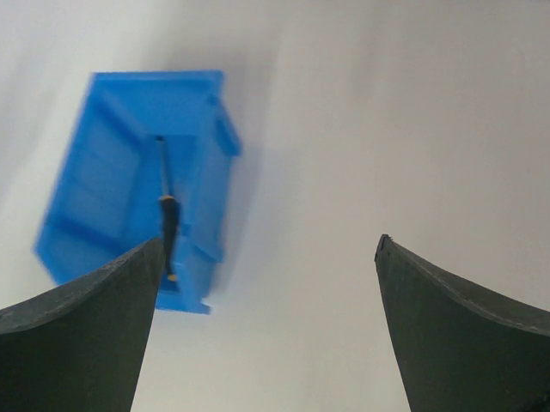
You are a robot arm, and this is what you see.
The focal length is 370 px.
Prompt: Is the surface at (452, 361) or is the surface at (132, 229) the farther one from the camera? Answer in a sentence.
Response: Of the surface at (452, 361) and the surface at (132, 229), the more remote from the camera is the surface at (132, 229).

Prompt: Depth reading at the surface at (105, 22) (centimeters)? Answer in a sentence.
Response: The distance from the camera to the surface at (105, 22) is 58.7 centimeters.

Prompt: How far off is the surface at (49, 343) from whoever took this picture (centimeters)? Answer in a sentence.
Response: Seen from the camera, the surface at (49, 343) lies at a depth of 7.2 centimeters.

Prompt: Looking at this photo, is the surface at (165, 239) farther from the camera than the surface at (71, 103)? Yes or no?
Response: No.

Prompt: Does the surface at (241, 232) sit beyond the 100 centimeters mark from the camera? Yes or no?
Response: No.

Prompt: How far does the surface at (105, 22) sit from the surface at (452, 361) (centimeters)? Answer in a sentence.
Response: Between the surface at (452, 361) and the surface at (105, 22), the distance is 67.6 centimeters.

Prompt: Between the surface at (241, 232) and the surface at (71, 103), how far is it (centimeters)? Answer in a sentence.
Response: Measured in 3D, the distance from the surface at (71, 103) to the surface at (241, 232) is 33.6 centimeters.

